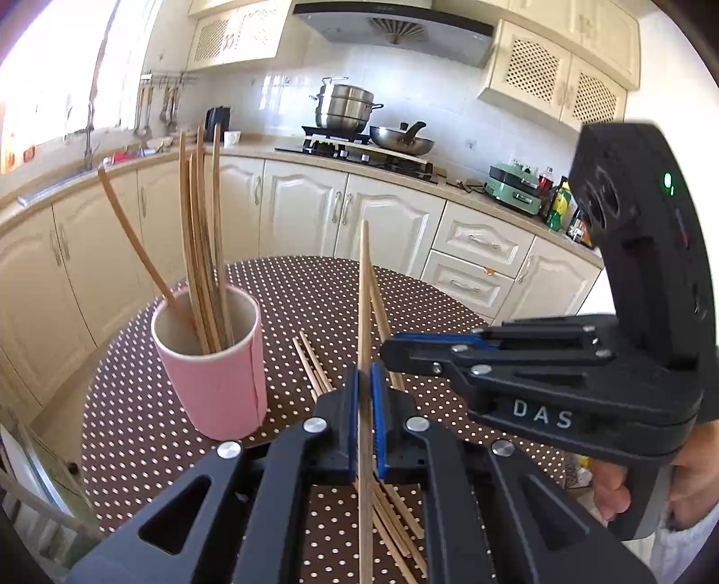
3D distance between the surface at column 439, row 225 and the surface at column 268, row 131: 142.4 cm.
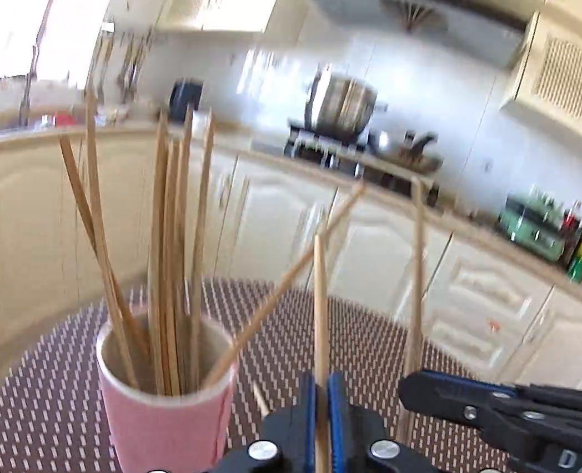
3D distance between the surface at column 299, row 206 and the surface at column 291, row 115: 83.7 cm.
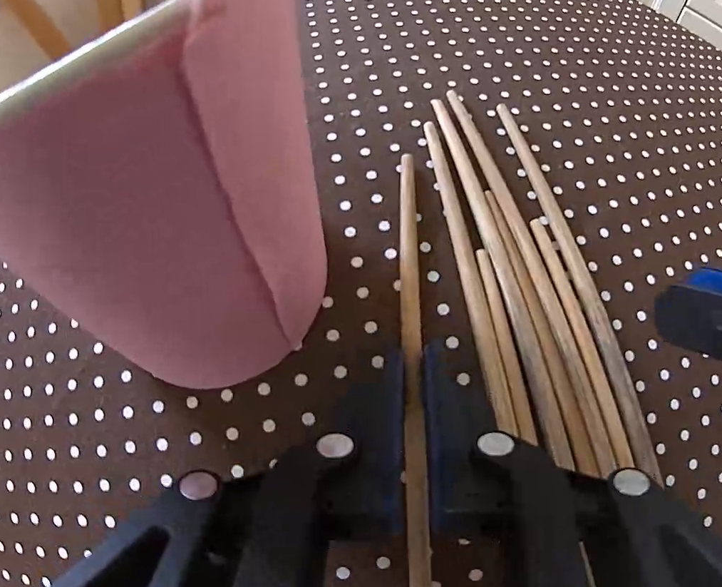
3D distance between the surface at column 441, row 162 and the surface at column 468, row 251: 3.8 cm.
